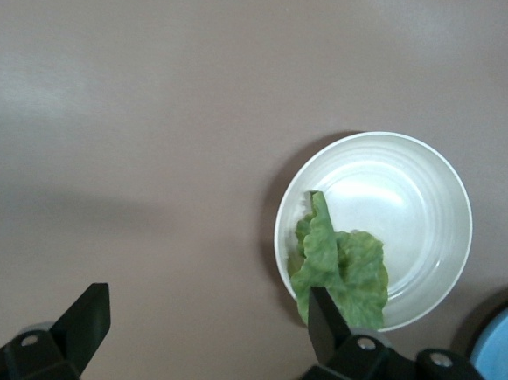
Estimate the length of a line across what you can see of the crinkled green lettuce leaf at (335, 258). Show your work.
Physical size ≈ 8.7 cm
Opposite edges: (299, 256), (382, 262)
Size in the image = sqrt((382 - 299)^2 + (262 - 256)^2) = 83 px
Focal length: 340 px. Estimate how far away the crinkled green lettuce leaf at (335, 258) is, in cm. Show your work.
Depth = focal length * physical size / size in the image = 340 * 8.7 / 83 = 35.6 cm
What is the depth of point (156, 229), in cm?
33.4
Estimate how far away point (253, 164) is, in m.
0.34
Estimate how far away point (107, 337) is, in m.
0.34
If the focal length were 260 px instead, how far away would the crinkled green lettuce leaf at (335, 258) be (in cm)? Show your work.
Depth = focal length * physical size / size in the image = 260 * 8.7 / 83 = 27.3 cm
